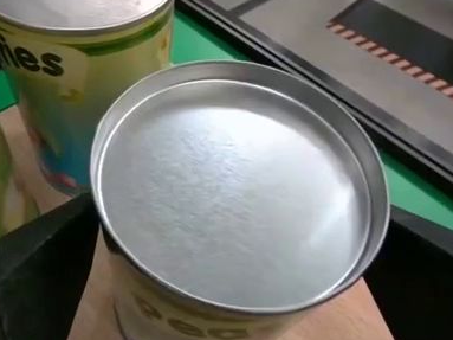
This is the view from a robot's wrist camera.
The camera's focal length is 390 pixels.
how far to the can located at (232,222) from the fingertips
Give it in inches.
About 0.9in

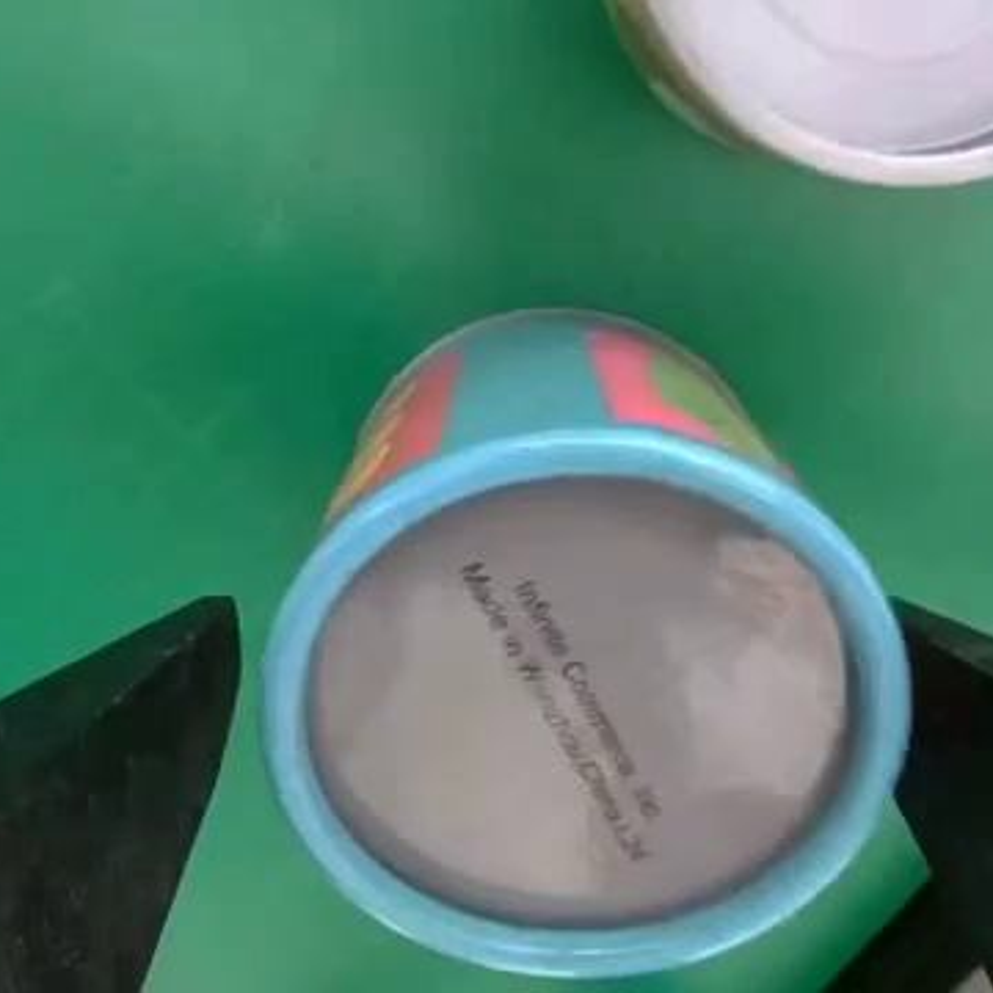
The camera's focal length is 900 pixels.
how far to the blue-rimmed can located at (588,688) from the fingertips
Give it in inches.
About 0.6in

